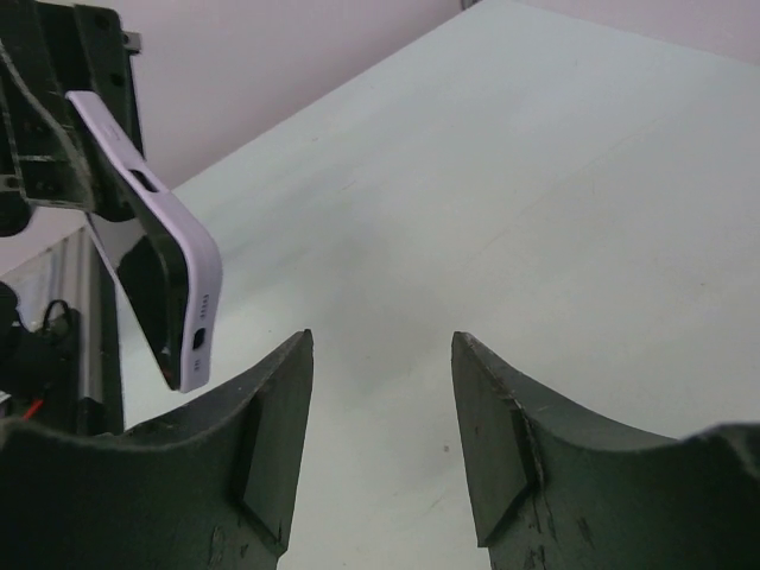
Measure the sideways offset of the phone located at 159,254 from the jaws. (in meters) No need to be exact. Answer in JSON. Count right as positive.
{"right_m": -0.07}
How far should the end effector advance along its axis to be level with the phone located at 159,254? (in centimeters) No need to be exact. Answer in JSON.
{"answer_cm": 2}
